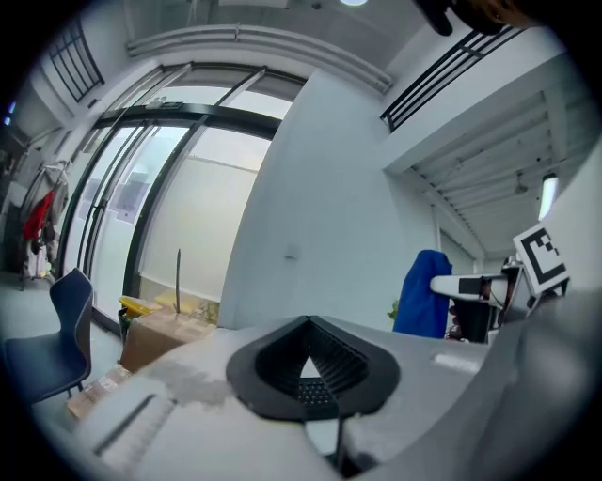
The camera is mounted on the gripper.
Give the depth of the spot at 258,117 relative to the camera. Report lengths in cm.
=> Its depth is about 125.9 centimeters.
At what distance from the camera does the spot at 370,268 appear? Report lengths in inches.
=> It's roughly 42.5 inches from the lens.
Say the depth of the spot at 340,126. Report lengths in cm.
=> Maybe 128.8 centimeters.
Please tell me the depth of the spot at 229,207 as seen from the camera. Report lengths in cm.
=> The depth is 113.5 centimeters.
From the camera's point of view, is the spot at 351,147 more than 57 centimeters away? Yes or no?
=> yes
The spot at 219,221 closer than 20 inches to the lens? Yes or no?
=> no
